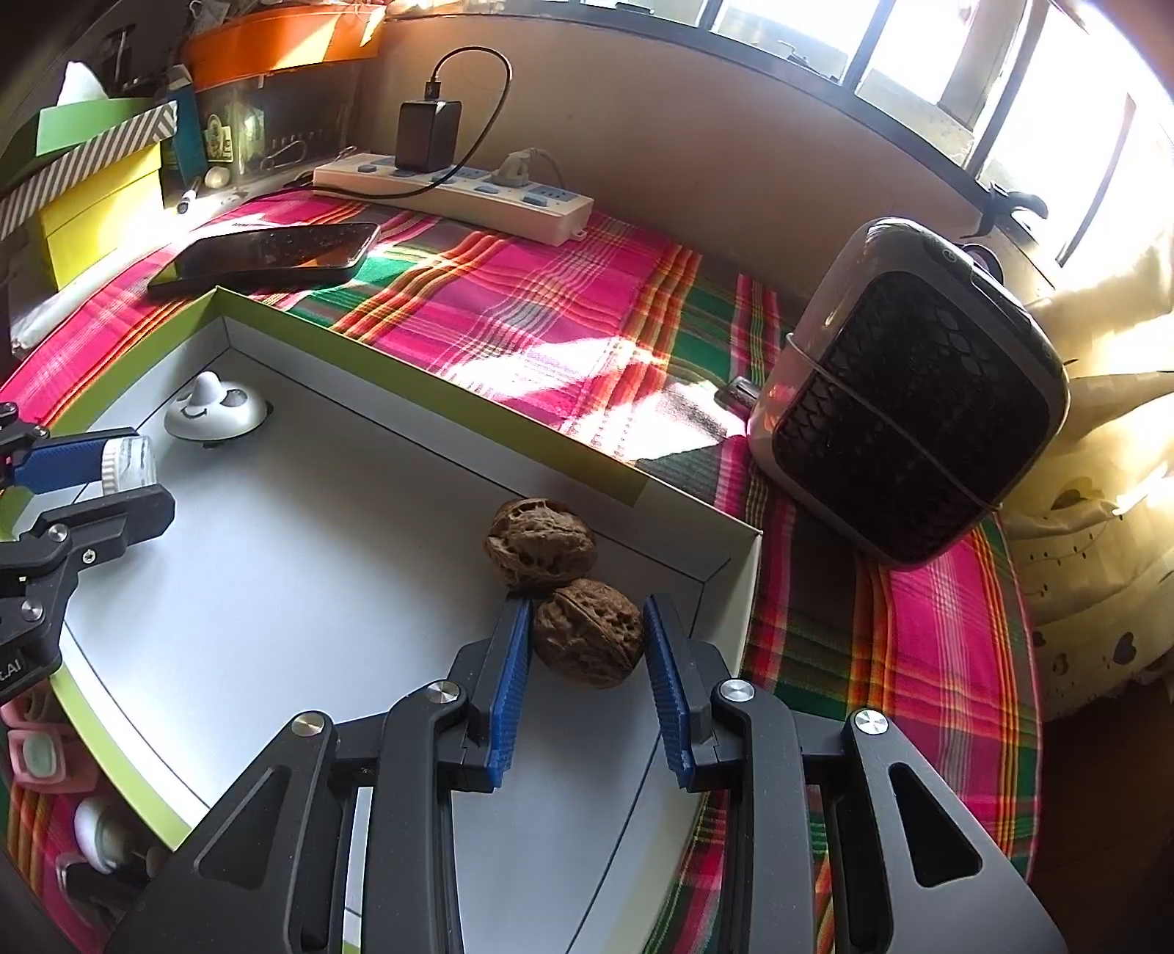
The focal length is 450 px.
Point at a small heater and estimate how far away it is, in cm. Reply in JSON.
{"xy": [915, 389], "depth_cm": 12.6}
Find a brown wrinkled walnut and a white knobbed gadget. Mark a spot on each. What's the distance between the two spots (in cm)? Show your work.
Brown wrinkled walnut: pixel (588, 630), depth ≈ 10.5 cm
White knobbed gadget: pixel (218, 412), depth ≈ 11.6 cm
Gap in the image plane ≈ 14.1 cm
Depth gap = 11.6 - 10.5 = 1.1 cm
Distance = √(gap in the image plane² + depth gap²) = √(14.1² + 1.1²) = 14.1 cm
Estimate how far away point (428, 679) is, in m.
0.11
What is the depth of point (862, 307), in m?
0.12
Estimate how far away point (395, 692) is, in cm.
10.5
